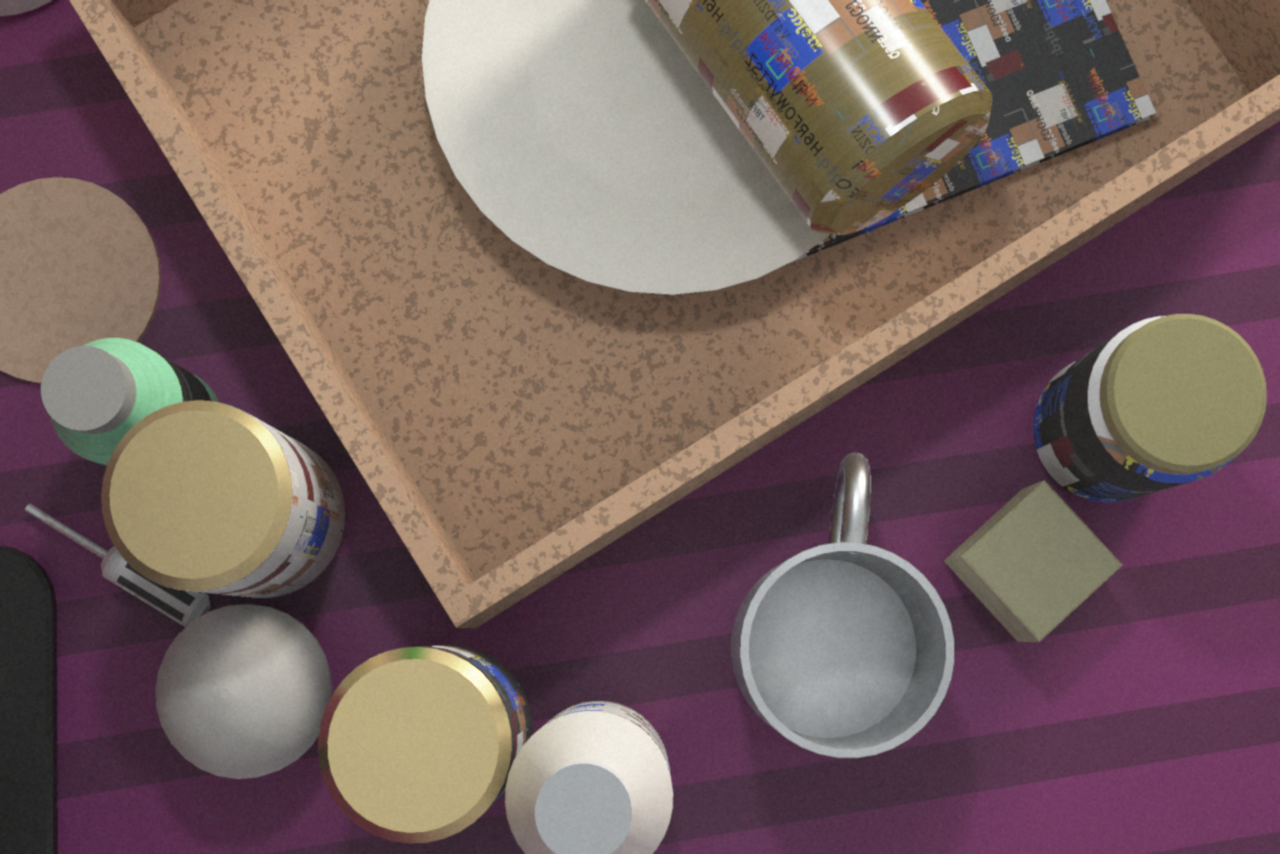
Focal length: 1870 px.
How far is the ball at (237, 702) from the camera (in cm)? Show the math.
Actual size ≈ 6.5 cm
Endpoints: (214, 774), (270, 607)
Apparent size = √((270 − 214)² + (774 − 607)²) = 176 px
Distance from the camera = focal length × actual size / apparent size = 1870 × 6.5 / 176 = 69.1 cm
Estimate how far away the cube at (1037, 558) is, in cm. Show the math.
Actual size ≈ 5.0 cm
Endpoints: (986, 606), (1080, 519)
Apparent size = √((1080 − 986)² + (606 − 519)²) = 128 px
Distance from the camera = focal length × actual size / apparent size = 1870 × 5.0 / 128 = 73.0 cm
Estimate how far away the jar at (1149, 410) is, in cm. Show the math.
Actual size ≈ 5.9 cm
Endpoints: (1126, 328), (1171, 487)
Apparent size = √((1171 − 1126)² + (487 − 328)²) = 165 px
Distance from the camera = focal length × actual size / apparent size = 1870 × 5.9 / 165 = 66.9 cm
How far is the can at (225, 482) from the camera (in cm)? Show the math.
Actual size ≈ 6.4 cm
Endpoints: (214, 593), (233, 407)
Apparent size = √((233 − 214)² + (593 − 407)²) = 187 px
Distance from the camera = focal length × actual size / apparent size = 1870 × 6.4 / 187 = 64.0 cm
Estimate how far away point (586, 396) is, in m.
0.764
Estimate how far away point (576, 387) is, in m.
0.764
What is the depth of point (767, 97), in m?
0.682
